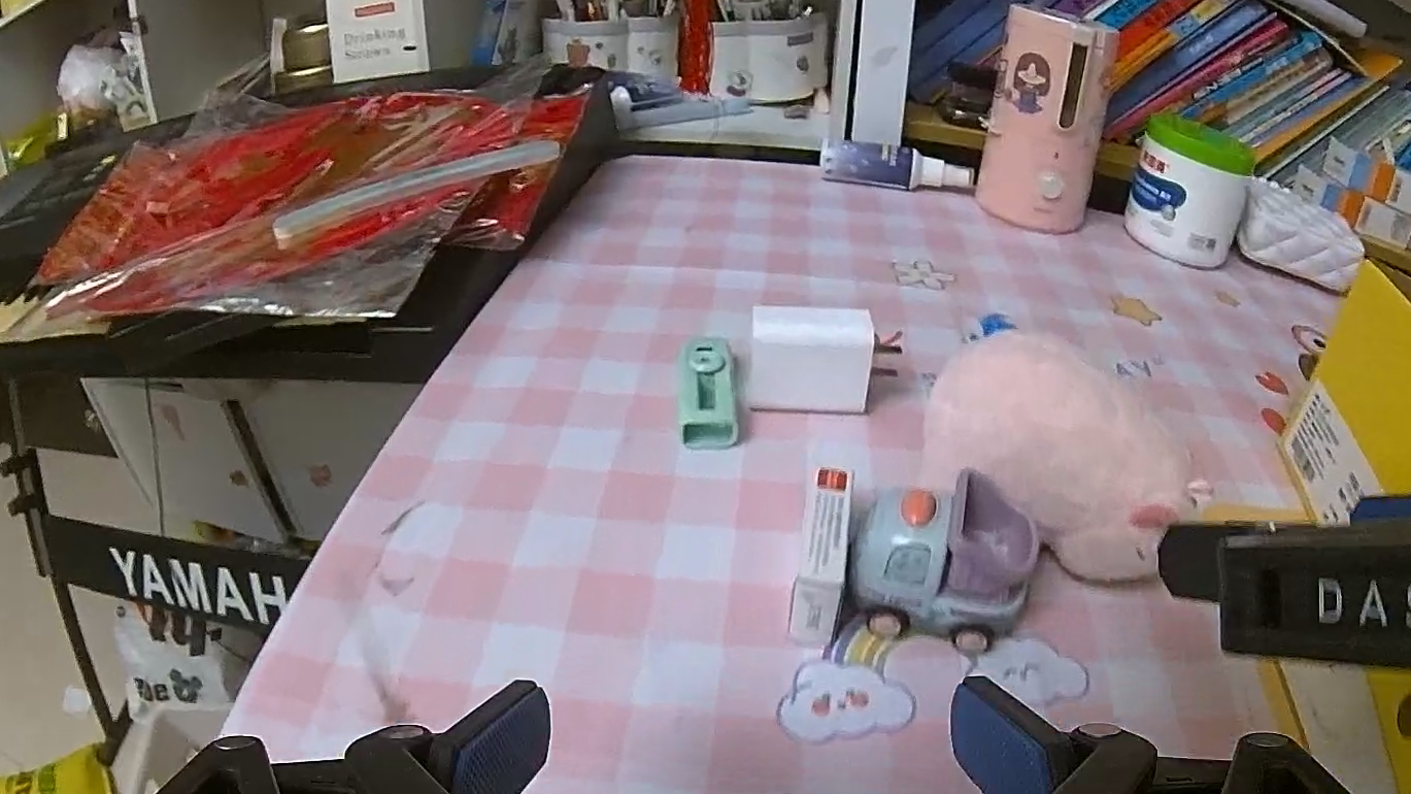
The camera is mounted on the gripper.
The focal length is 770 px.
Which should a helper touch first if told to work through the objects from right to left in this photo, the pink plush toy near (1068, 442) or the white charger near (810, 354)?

The pink plush toy

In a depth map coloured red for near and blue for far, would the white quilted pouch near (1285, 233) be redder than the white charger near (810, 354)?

No

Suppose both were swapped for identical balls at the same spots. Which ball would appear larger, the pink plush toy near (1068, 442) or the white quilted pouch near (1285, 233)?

The pink plush toy

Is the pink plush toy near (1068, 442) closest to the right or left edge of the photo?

Right

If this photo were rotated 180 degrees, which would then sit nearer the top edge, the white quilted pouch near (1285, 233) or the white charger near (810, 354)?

The white charger

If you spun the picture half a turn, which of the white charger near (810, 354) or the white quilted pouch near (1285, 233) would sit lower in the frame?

The white quilted pouch

